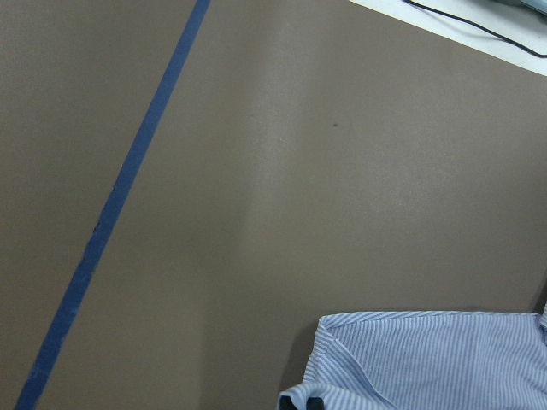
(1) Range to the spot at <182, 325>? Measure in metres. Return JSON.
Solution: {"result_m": 0.228}
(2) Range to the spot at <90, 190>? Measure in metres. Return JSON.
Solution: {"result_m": 0.241}
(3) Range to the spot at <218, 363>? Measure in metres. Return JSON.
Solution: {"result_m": 0.225}
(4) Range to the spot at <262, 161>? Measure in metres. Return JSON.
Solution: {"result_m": 0.268}
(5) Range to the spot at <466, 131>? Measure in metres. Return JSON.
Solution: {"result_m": 0.308}
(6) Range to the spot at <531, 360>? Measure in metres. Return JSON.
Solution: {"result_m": 0.259}
